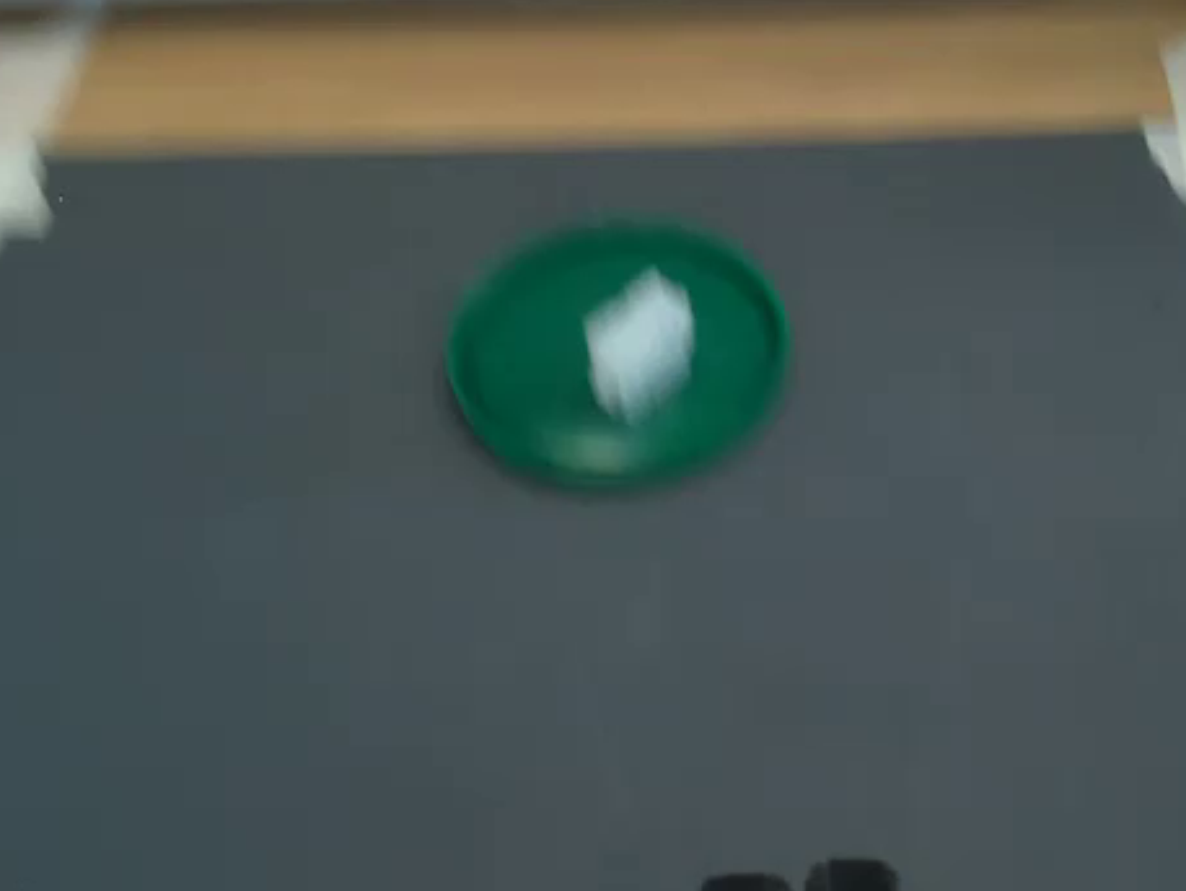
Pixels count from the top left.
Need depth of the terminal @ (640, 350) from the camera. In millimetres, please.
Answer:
391 millimetres
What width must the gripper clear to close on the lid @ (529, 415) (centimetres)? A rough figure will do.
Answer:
9 centimetres
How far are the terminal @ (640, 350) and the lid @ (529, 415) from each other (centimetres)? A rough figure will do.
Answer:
4 centimetres
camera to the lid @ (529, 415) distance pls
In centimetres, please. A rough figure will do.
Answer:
40 centimetres
